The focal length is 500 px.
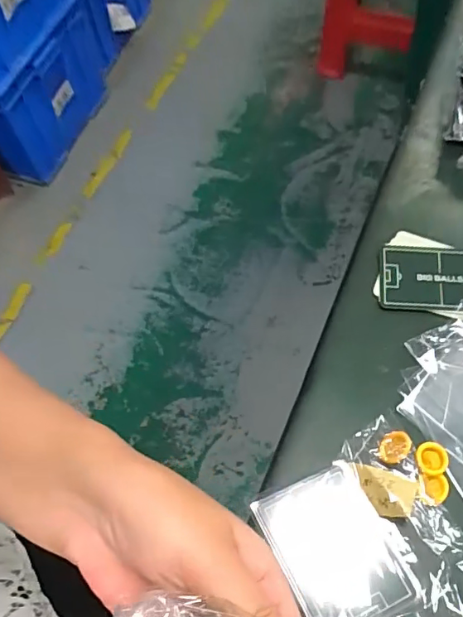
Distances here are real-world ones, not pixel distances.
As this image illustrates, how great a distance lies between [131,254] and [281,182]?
1.471ft

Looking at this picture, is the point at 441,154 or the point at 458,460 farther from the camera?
the point at 441,154

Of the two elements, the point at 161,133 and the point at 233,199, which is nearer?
the point at 233,199

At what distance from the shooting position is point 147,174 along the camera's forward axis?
5.636 feet

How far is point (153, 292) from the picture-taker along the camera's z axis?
1.389 m

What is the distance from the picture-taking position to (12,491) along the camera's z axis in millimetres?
237

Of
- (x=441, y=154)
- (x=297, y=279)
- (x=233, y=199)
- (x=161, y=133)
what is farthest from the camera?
(x=161, y=133)

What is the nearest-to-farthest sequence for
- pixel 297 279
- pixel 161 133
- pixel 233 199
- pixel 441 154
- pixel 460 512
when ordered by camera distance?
pixel 460 512, pixel 441 154, pixel 297 279, pixel 233 199, pixel 161 133

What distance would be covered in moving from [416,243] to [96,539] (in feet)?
0.949

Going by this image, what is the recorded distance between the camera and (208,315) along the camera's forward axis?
1.322 m

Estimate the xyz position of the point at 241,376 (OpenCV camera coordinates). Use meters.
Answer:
(0.030, 0.169, 1.205)

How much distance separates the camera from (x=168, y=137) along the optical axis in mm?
1794

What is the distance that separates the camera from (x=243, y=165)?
163.3cm

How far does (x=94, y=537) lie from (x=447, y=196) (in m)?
0.351

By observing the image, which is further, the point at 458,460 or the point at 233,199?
the point at 233,199

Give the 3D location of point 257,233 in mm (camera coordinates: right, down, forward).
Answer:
(87, -161, 1461)

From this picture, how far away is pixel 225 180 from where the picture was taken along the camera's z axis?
1626mm

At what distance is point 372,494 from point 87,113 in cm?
172.0

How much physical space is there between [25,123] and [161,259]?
445mm

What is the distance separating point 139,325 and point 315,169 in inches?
26.26

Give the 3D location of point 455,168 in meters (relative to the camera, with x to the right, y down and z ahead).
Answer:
(0.179, -0.103, 0.423)

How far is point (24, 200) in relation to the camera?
164.1 centimetres

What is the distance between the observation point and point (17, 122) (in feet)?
5.215
